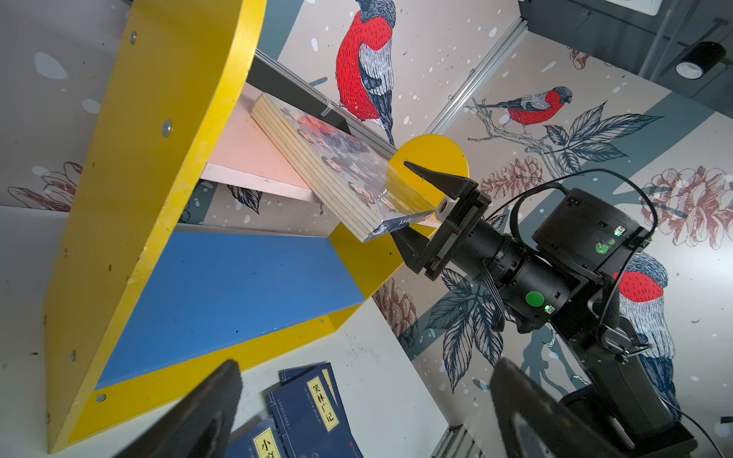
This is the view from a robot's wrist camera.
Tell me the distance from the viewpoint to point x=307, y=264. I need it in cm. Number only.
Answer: 60.2
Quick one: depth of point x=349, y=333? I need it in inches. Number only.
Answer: 29.6
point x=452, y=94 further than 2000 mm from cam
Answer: No.
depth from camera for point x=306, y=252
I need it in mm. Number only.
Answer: 629
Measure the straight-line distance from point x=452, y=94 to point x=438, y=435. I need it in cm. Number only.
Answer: 97.3
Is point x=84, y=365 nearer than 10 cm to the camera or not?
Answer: No.
